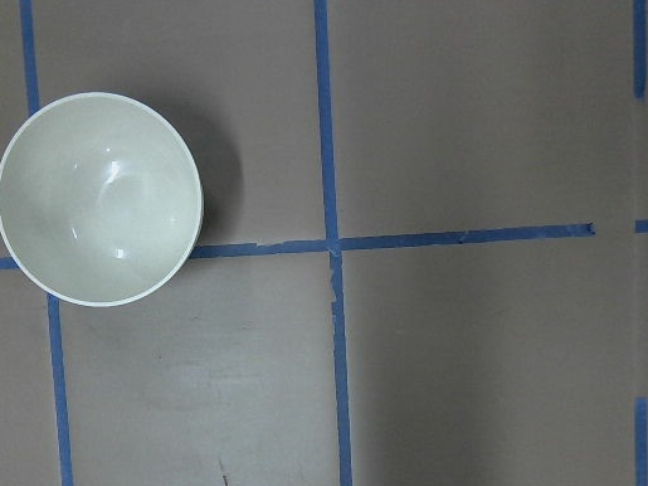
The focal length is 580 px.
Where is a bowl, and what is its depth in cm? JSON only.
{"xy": [100, 192], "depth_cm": 47.6}
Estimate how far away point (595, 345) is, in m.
0.466
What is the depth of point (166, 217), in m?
0.475
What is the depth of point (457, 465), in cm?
48.2
